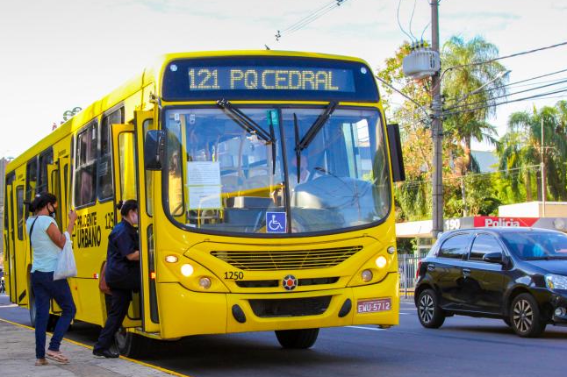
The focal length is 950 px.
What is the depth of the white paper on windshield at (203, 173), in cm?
987.5
